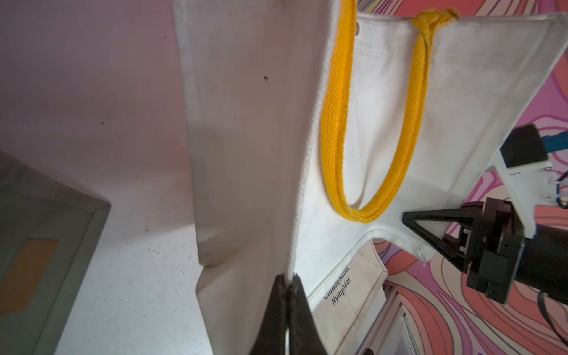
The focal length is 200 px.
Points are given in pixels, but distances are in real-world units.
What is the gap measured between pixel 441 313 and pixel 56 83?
84.6 cm

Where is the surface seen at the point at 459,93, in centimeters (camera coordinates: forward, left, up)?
(19.4, -17.0, 7.4)

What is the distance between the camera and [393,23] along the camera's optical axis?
0.183 meters

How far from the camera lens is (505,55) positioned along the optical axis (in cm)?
16.8

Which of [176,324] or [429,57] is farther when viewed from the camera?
[176,324]

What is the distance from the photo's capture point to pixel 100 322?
0.194m

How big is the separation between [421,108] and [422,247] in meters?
0.178

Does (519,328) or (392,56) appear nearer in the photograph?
(392,56)

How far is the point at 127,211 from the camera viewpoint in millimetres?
230

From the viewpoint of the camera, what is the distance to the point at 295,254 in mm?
86

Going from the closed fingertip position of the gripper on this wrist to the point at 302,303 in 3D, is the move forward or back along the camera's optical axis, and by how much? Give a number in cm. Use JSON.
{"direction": "back", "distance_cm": 2.1}

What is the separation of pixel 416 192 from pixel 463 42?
0.153 m

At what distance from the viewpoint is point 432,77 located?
198 mm

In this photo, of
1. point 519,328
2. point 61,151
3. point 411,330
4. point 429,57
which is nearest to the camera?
point 429,57

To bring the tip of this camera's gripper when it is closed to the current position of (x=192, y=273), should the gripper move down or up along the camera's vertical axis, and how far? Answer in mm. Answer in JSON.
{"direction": "down", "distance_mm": 69}

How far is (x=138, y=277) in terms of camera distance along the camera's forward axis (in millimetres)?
220

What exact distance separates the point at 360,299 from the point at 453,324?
10.42 inches

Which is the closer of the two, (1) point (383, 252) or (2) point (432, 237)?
(2) point (432, 237)

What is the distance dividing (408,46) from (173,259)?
0.338m

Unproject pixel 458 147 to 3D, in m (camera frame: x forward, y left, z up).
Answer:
(0.211, -0.184, 0.027)

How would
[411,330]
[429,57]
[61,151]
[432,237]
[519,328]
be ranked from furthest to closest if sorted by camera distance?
[411,330] > [519,328] > [432,237] > [61,151] > [429,57]

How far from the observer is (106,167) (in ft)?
0.752

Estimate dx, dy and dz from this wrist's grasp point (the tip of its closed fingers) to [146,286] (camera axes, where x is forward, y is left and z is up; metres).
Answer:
(0.127, 0.156, -0.067)

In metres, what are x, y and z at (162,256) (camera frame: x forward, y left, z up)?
(0.239, 0.148, -0.093)

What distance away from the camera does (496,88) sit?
0.583 ft

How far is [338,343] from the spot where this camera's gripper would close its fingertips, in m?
0.390

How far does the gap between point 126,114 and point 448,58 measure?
36.9 centimetres
